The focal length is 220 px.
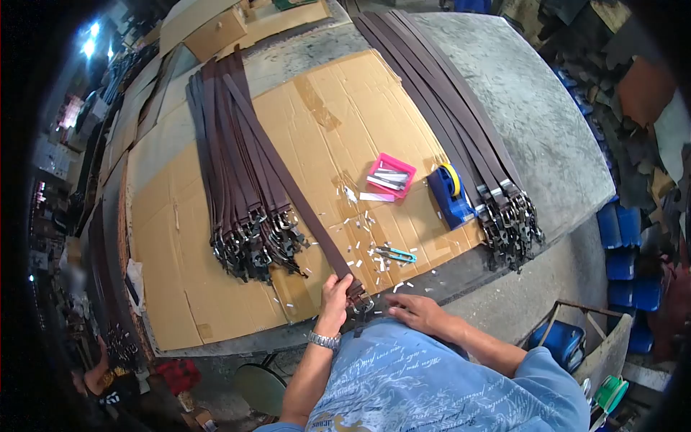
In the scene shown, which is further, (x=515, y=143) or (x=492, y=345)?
(x=515, y=143)

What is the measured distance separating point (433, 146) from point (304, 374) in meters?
0.635

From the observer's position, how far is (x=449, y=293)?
53.7cm

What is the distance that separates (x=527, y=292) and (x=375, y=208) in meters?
1.357

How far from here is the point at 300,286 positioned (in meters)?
0.548

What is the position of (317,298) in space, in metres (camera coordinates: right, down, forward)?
(-0.124, 0.196, 0.539)

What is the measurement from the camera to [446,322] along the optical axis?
1.193 feet

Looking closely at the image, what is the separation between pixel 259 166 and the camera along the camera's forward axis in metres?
0.591

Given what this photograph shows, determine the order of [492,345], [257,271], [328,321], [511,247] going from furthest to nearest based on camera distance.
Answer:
1. [257,271]
2. [511,247]
3. [328,321]
4. [492,345]

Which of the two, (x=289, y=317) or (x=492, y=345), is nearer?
(x=492, y=345)

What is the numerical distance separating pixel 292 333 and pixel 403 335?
0.351 metres

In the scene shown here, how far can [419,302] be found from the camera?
413 mm

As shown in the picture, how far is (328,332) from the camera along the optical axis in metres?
0.401

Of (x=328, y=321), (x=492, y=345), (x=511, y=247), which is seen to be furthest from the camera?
(x=511, y=247)

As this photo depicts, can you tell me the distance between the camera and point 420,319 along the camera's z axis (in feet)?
1.252

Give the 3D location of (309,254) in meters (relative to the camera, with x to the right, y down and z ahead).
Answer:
(-0.146, 0.082, 0.559)

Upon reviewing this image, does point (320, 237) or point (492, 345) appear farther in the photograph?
point (320, 237)

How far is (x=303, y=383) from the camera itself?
0.323m

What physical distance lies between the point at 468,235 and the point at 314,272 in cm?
41.2

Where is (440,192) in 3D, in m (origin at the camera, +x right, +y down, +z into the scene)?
(0.184, -0.075, 0.517)

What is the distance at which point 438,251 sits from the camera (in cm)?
54.1

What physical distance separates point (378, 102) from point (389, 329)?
61.5 centimetres

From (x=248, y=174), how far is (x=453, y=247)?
0.610m
